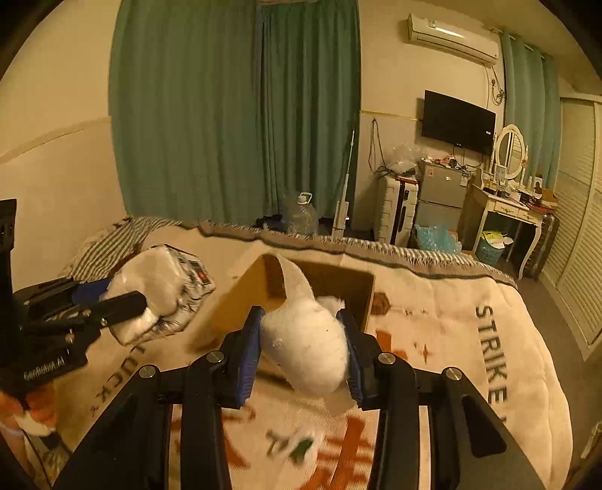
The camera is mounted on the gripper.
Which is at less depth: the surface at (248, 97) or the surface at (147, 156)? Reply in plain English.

In the depth comparison of the surface at (248, 97) and the surface at (147, 156), the closer one is the surface at (147, 156).

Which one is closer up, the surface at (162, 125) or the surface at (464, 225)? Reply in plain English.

Of the surface at (162, 125) and the surface at (464, 225), the one in front from the camera's view is the surface at (162, 125).

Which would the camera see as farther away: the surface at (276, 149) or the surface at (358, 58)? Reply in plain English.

Looking at the surface at (276, 149) and the surface at (358, 58), the one further back is the surface at (276, 149).

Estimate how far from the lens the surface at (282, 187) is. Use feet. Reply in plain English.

Looking through the camera, the surface at (282, 187) is about 7.6 feet away.

